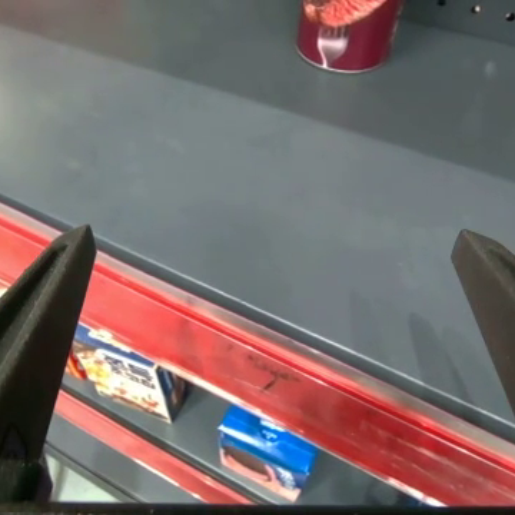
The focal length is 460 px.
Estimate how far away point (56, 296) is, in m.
0.097
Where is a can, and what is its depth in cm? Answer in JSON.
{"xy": [346, 30], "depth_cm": 32.2}
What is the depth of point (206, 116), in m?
0.317
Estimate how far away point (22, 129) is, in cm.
30.8
